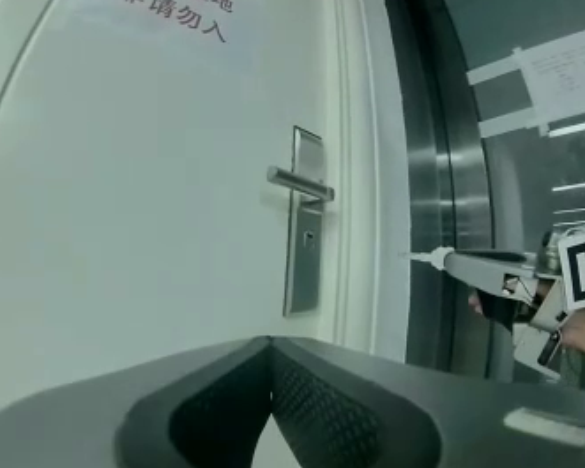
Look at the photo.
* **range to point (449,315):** 621 mm
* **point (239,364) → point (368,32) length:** 817 mm
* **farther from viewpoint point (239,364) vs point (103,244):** point (103,244)
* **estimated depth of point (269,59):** 424 mm
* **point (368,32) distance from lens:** 601 mm
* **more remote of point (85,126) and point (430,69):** point (430,69)
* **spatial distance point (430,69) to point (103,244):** 931 mm
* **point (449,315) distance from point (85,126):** 812 mm
